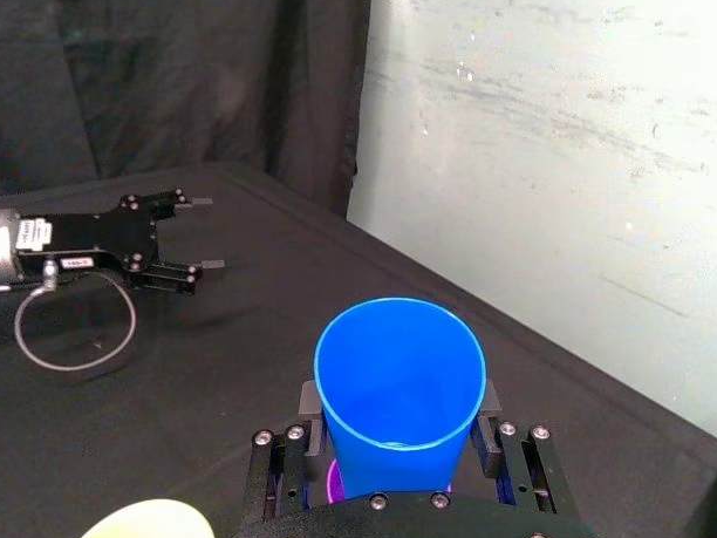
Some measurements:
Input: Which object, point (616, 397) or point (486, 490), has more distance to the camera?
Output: point (616, 397)
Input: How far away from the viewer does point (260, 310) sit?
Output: 48.5 cm
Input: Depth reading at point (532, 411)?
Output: 38.5 cm
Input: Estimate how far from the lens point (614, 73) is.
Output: 58.5 cm
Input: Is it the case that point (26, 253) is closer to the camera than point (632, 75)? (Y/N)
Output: Y
